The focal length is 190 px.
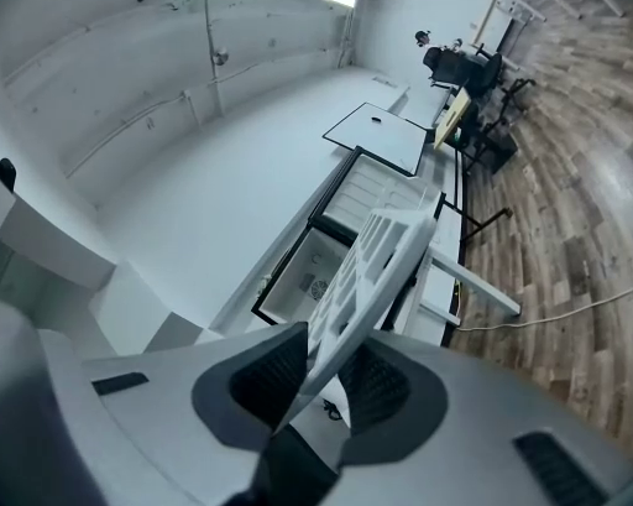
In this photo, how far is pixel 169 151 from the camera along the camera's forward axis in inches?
56.85

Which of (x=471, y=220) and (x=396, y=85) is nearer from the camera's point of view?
(x=471, y=220)

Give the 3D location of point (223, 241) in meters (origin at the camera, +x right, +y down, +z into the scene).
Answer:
(-0.627, -0.068, 1.176)

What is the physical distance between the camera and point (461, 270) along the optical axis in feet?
2.38

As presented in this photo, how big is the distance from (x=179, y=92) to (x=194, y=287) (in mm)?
1792

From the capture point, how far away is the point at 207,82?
1283 millimetres

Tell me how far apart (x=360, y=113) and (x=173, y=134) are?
204.6cm

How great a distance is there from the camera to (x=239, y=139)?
62.30 inches

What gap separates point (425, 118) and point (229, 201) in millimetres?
3168

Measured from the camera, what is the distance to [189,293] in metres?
1.02

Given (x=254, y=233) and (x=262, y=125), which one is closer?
(x=254, y=233)

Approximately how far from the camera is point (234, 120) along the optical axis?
169.9 cm

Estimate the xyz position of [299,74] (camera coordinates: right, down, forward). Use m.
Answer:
(-0.280, -2.809, 2.206)

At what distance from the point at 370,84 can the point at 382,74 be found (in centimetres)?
78.2

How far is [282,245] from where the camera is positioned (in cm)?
133.0

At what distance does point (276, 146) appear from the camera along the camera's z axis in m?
1.58

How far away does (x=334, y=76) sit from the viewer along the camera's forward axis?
2492mm

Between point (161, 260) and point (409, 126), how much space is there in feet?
9.06

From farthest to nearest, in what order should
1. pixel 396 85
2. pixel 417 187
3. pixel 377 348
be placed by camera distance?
pixel 396 85
pixel 417 187
pixel 377 348

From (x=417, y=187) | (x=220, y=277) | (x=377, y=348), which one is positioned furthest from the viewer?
(x=220, y=277)

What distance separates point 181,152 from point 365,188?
185.4cm

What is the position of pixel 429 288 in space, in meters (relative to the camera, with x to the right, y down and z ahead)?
(0.805, 0.267, 1.206)

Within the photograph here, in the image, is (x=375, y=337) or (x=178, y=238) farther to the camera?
(x=178, y=238)
